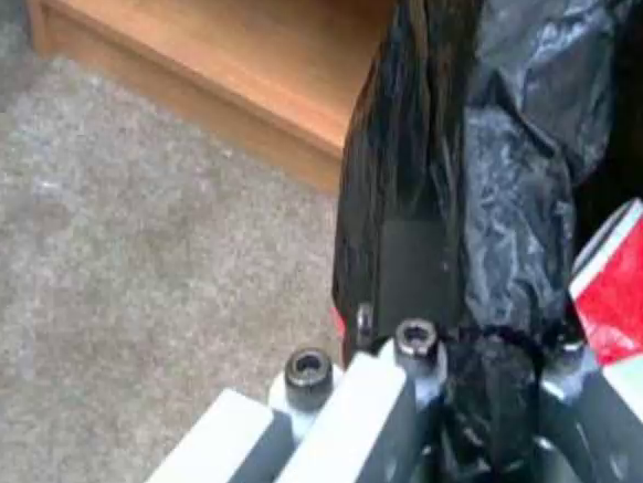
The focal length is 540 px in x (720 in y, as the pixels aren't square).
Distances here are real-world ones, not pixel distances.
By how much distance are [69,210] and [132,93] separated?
137mm

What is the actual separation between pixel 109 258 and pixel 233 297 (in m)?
0.115

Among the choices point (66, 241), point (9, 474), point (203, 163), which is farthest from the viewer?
point (203, 163)

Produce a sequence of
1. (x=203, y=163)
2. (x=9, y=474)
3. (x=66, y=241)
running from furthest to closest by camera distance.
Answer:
(x=203, y=163) > (x=66, y=241) > (x=9, y=474)

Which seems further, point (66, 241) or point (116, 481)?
point (66, 241)

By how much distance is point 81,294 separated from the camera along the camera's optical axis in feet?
1.687

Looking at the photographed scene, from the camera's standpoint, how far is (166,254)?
1.807 ft

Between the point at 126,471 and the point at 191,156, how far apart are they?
0.262m

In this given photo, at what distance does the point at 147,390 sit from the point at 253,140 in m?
0.235

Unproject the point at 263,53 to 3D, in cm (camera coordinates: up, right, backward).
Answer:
(16.0, -6.4, -61.8)

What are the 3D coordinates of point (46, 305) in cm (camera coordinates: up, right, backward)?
(-4.0, -23.2, -50.4)

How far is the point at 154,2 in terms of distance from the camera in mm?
619

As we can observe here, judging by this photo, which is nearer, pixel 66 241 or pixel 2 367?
pixel 2 367

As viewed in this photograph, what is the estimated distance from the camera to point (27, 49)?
642 mm

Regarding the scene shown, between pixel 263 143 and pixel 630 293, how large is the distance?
0.442 m

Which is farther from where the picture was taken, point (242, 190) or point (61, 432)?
point (242, 190)

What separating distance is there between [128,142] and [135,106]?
0.137ft

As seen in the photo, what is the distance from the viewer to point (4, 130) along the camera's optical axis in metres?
0.583

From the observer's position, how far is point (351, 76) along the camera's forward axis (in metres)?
0.632

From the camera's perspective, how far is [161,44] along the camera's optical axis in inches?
23.25

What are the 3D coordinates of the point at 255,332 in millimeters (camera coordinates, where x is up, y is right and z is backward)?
(-64, -60, -532)

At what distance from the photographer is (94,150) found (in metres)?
0.593

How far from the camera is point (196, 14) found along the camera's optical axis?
62.4 cm
